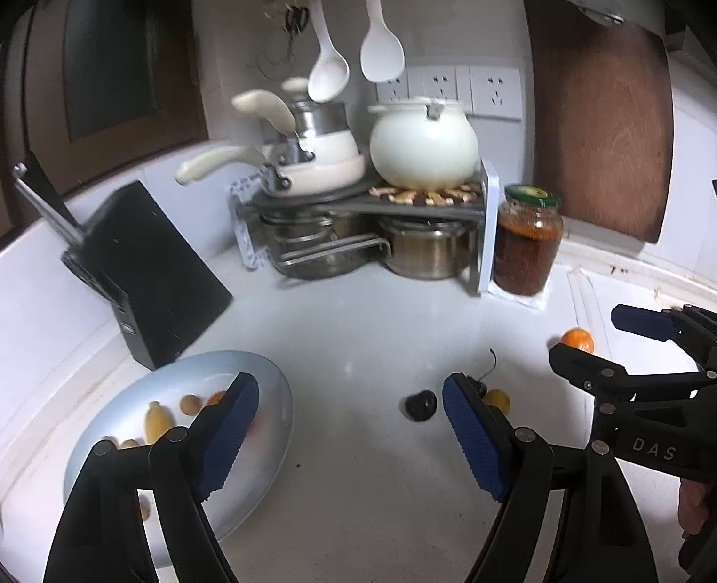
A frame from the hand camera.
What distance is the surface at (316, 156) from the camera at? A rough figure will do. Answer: 37 cm
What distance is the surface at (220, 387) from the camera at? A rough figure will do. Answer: 28 cm
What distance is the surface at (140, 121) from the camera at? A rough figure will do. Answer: 33 cm
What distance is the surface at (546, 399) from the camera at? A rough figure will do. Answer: 23 cm
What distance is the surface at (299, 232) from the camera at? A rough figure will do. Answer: 41 cm
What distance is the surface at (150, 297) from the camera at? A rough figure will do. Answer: 28 cm
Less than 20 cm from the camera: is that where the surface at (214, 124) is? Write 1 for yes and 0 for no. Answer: 0
